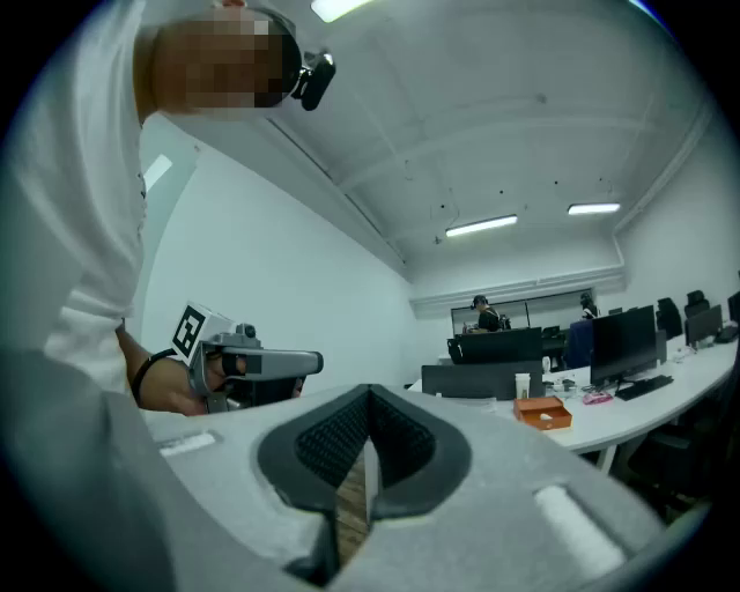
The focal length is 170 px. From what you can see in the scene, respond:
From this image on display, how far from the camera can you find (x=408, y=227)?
3479mm

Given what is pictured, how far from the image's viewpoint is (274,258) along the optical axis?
1.286 metres

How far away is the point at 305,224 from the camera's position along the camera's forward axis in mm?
1635

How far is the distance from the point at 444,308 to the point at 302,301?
369.5cm

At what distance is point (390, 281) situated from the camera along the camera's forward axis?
333.4cm

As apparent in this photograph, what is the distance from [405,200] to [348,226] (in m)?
1.177

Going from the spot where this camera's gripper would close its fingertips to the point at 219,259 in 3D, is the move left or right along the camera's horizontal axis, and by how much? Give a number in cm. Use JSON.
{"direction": "left", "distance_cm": 99.8}

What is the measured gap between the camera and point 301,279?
1505 mm

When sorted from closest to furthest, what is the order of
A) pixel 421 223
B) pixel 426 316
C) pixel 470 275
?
pixel 421 223, pixel 470 275, pixel 426 316

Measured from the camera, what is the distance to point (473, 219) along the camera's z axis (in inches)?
123.52

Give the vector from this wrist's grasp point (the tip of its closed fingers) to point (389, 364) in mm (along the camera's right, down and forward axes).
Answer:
(266, 1102, 2638)

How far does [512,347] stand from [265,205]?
7.473 feet

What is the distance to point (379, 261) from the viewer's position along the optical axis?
308.1 centimetres

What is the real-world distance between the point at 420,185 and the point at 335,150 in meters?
1.433

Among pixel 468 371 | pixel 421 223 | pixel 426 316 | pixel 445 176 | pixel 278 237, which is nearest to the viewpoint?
pixel 468 371

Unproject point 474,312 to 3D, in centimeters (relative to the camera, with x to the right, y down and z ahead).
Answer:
(253.5, 45.0, 399.0)

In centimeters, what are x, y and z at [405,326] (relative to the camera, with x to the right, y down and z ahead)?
(68.2, 68.2, 364.7)

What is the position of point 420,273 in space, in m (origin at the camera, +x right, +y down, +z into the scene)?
(1.271, -0.580, 4.601)

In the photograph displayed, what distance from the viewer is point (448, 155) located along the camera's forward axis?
197.6 cm

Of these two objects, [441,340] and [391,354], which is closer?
[391,354]

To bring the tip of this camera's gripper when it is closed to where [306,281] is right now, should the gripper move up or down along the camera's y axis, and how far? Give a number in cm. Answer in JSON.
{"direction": "up", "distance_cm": 17.7}

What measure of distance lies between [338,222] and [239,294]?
181.2cm

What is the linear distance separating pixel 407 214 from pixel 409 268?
1.777m

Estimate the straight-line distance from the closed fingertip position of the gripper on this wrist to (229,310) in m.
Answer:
1.243

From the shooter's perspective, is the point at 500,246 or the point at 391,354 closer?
the point at 391,354

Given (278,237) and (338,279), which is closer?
(278,237)

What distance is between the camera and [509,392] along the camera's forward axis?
90.2 cm
